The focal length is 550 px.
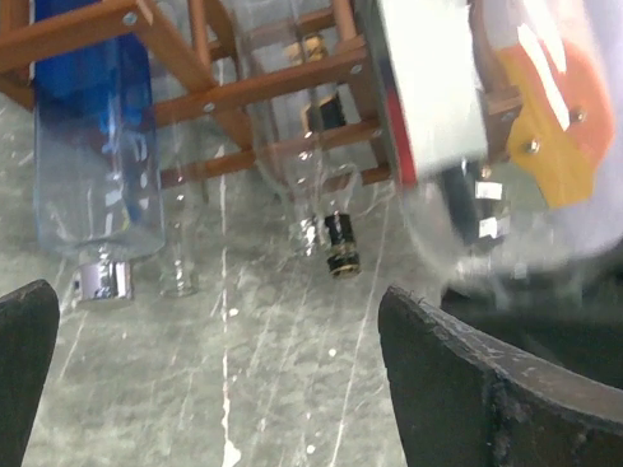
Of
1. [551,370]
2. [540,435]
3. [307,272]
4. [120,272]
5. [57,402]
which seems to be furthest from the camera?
[307,272]

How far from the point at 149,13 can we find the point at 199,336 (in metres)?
0.285

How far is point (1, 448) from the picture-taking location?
10.7cm

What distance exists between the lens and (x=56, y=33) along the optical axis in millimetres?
282

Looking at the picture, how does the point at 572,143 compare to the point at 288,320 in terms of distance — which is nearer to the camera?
the point at 572,143

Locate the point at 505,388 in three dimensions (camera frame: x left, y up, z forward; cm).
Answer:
(-2.8, -2.3, 8.4)

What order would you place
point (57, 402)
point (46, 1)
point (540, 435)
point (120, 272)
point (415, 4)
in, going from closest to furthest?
point (540, 435) → point (415, 4) → point (120, 272) → point (46, 1) → point (57, 402)

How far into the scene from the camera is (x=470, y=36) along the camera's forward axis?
0.194m

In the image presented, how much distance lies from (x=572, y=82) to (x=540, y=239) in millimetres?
54

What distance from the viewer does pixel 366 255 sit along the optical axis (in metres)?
0.626

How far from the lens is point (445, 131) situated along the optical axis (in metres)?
0.200

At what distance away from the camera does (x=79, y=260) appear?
1.001 ft

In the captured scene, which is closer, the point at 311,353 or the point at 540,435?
the point at 540,435

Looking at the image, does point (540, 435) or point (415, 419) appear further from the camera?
point (415, 419)

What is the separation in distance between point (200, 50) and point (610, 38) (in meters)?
0.275

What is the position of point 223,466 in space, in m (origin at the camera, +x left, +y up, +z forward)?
(0.074, -0.194, 0.453)

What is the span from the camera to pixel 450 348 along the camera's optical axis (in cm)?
10.3

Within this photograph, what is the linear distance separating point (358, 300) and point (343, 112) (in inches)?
7.85

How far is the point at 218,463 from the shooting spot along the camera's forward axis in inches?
17.79

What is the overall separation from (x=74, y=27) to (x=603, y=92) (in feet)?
0.815

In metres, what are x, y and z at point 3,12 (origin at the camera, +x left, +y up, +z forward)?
(0.191, 0.138, 0.316)

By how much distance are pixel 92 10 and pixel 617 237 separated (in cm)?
26.2

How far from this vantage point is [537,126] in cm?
19.6
